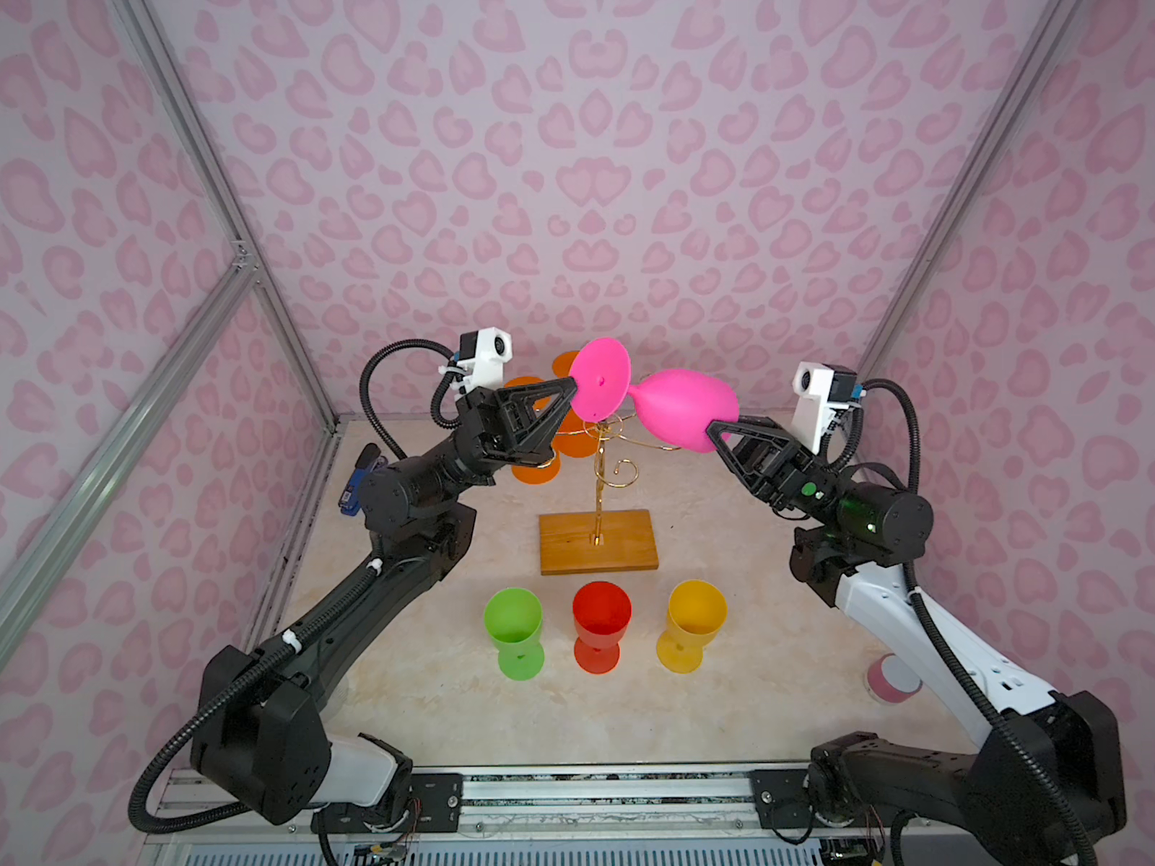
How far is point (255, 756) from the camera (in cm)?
42.9
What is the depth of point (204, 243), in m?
0.866
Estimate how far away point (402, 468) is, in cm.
49.8
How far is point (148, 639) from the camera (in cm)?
74.9
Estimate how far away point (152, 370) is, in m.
0.745
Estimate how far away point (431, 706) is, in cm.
83.8
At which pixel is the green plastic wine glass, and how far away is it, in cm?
(513, 618), 81.2 cm
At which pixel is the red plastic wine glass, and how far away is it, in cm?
(603, 610), 78.3 cm
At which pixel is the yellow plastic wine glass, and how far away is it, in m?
(696, 610), 0.809 m
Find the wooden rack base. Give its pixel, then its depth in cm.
(628, 536), 100.4 cm
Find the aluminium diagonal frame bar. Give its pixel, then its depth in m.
(235, 273), 0.900 m
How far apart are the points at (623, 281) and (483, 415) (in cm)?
62.3
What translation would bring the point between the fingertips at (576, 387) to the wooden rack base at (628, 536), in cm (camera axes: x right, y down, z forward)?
11.2, 20.8, 50.7
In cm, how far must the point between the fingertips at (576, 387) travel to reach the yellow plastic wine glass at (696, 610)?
46.7
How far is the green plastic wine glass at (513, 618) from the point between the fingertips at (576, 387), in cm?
44.6
